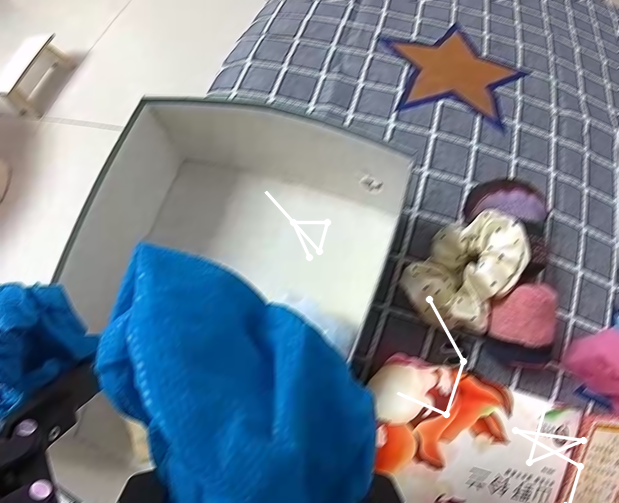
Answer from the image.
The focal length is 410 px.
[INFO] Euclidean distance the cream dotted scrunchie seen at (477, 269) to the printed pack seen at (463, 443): 115 mm
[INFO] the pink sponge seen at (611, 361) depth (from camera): 218 mm
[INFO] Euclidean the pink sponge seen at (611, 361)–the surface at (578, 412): 42 mm
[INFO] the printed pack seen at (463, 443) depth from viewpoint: 217 mm
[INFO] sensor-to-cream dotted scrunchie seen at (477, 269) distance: 268 mm
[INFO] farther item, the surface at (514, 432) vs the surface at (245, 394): the surface at (514, 432)
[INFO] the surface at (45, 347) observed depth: 136 mm
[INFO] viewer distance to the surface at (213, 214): 351 mm
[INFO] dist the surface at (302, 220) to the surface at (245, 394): 270 mm
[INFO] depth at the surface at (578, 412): 218 mm
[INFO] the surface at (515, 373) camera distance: 286 mm
